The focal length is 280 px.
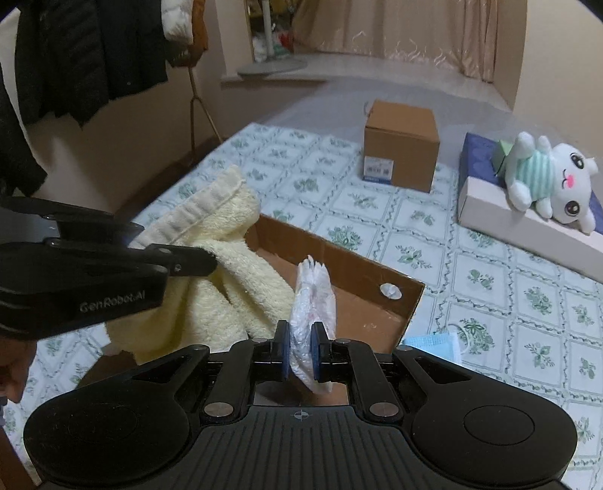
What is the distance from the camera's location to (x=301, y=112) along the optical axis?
27.21 inches

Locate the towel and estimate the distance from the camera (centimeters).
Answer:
(216, 314), 18.1 centimeters

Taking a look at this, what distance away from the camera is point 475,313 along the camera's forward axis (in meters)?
0.287

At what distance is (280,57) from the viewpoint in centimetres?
138.2

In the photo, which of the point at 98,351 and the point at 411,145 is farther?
the point at 411,145

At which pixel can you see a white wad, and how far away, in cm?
(312, 305), 14.1 cm

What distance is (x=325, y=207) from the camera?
0.426 meters

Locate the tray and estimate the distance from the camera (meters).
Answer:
[339, 260], 0.294 meters

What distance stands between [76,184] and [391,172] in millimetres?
1295

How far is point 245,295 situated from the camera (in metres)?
0.186

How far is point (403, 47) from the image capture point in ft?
4.439

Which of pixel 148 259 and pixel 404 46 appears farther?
pixel 404 46

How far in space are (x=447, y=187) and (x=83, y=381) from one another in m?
0.594

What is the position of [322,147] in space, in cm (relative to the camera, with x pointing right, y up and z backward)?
(4.7, 23.4, -54.9)

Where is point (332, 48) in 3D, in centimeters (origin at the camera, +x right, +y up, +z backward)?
(23.2, 150.1, -157.7)

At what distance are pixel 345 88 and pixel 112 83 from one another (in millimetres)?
760

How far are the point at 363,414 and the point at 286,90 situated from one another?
1.478 m

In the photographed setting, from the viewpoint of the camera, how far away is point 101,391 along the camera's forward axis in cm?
5.3

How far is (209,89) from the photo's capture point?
1.356 metres

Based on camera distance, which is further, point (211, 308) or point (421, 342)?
point (421, 342)
